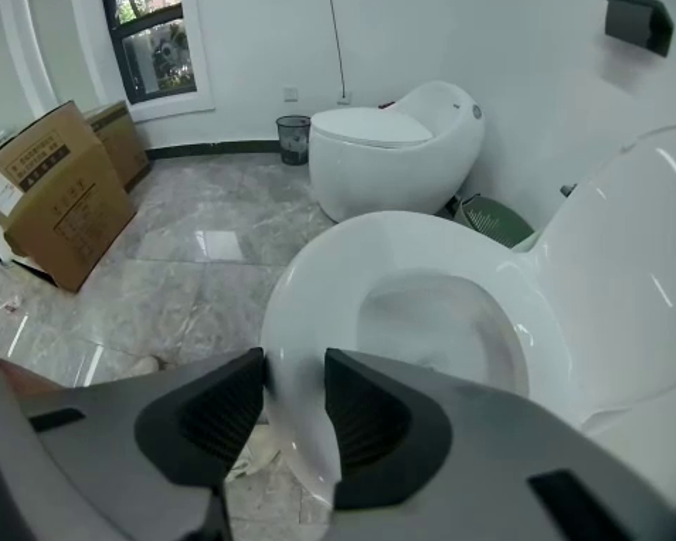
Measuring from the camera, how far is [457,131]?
609 mm

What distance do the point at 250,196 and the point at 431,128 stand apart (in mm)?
936

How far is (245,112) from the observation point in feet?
3.727

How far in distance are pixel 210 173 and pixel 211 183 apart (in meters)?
0.146

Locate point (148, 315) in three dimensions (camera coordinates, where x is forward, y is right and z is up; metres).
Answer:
(0.605, -0.693, -0.189)

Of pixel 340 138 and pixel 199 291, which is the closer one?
pixel 340 138

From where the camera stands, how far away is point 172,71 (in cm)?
89.5

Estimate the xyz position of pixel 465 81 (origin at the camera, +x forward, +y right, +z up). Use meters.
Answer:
(0.852, 0.749, 0.977)

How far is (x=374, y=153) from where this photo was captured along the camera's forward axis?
0.649m

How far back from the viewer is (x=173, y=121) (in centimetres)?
104.7

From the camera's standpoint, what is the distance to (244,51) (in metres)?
0.813

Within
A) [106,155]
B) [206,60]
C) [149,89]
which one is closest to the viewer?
[106,155]

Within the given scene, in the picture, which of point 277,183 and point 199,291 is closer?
point 199,291

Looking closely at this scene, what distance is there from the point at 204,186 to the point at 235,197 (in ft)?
0.889

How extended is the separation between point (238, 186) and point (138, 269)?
2.369ft

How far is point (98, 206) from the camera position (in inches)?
23.26

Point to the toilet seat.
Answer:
[320,278]

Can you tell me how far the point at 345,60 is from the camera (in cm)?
95.2
